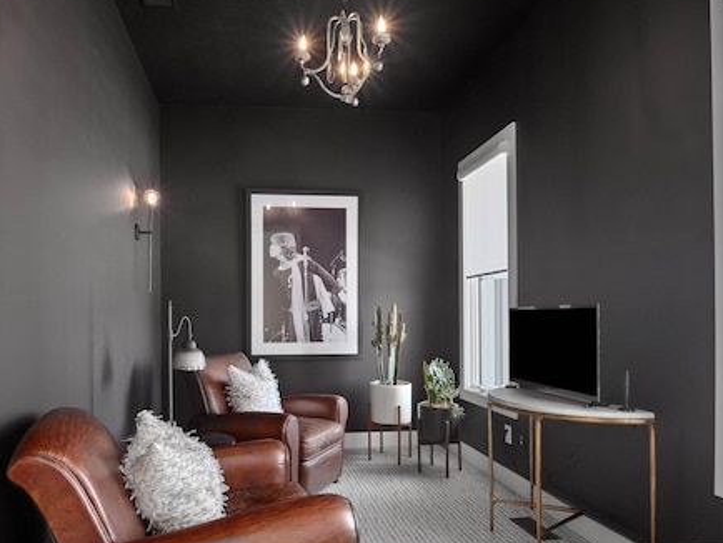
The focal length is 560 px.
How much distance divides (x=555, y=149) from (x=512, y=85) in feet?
2.60

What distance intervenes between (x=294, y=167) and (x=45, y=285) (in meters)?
3.22

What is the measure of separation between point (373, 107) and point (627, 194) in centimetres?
285

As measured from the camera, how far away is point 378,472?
4276 millimetres

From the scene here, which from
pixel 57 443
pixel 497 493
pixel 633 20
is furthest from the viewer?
pixel 497 493

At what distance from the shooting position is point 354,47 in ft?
12.2

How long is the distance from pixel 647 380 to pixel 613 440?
41 cm

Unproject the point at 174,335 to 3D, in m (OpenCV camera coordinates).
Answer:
(-1.67, 0.57, 4.81)

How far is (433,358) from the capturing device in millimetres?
5246

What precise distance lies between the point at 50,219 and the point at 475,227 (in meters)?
3.29

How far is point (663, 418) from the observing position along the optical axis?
2.58 metres

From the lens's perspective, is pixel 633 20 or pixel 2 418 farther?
pixel 633 20

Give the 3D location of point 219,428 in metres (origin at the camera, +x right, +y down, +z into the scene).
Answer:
(-0.85, 0.94, 3.20)

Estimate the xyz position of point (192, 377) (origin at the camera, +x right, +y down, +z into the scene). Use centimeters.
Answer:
(-118, 74, 376)

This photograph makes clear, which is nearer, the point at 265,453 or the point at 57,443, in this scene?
the point at 57,443

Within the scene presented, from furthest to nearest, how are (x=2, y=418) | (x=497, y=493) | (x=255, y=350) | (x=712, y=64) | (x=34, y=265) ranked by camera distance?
1. (x=255, y=350)
2. (x=497, y=493)
3. (x=712, y=64)
4. (x=34, y=265)
5. (x=2, y=418)

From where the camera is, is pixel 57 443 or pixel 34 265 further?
pixel 34 265

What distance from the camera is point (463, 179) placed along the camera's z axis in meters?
4.87

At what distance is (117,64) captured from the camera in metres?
3.49

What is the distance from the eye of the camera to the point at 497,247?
4.34m

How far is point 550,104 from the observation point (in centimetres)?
363

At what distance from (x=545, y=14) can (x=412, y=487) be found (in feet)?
10.4

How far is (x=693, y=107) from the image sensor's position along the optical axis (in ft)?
8.35
